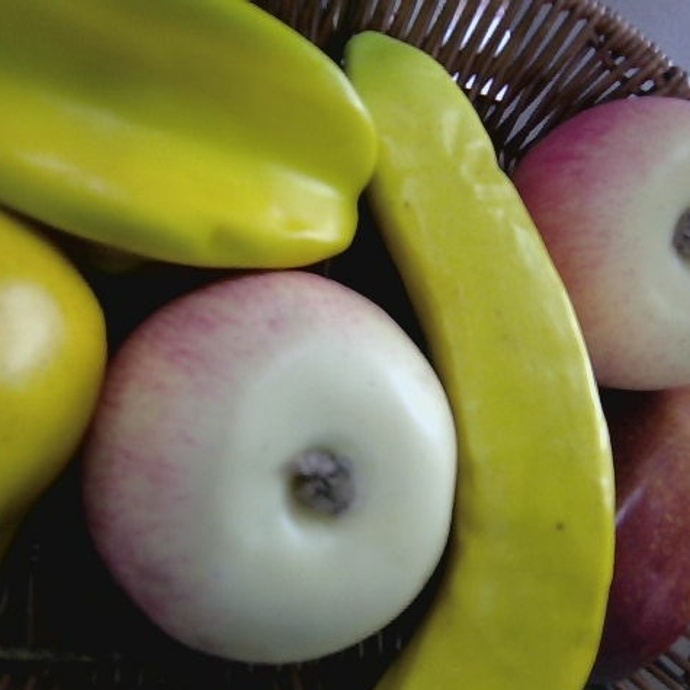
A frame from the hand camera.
The real-world width of the pink-white fruit at pixel (x=270, y=451) is close to 6.9 cm.
The z-distance from the camera to the pink-white fruit at pixel (x=270, y=451) is 11.6 cm.
